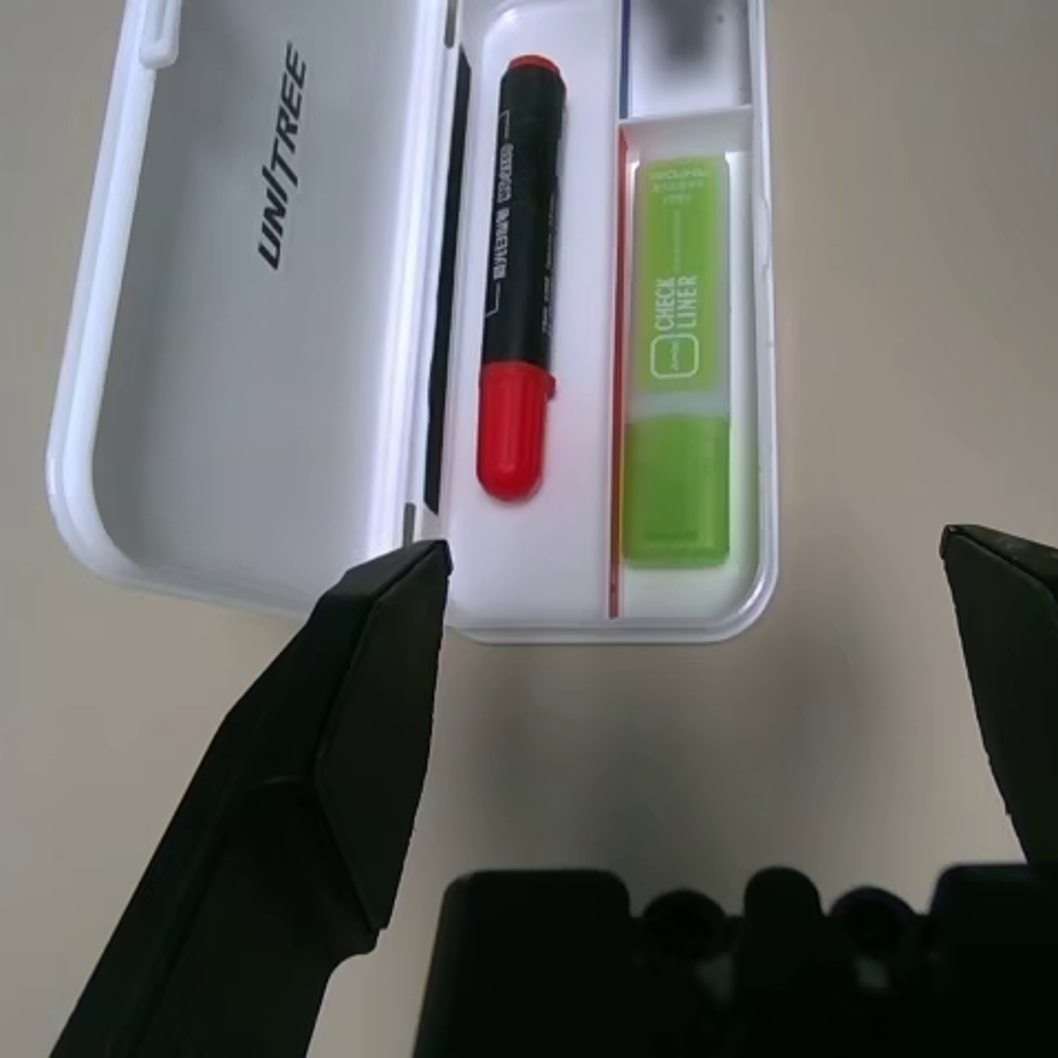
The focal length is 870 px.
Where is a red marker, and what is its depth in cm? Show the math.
Position in the image: (516, 384)
Edges: (487, 276), (551, 279)
Size in the image = √((551 − 487)² + (279 − 276)²) = 64 px
Actual size ≈ 1.6 cm
Depth = focal length × actual size ÷ size in the image = 870 × 1.6 ÷ 64 = 21.8 cm
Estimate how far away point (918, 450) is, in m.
0.210
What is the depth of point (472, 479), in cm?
22.3
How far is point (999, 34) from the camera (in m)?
0.234
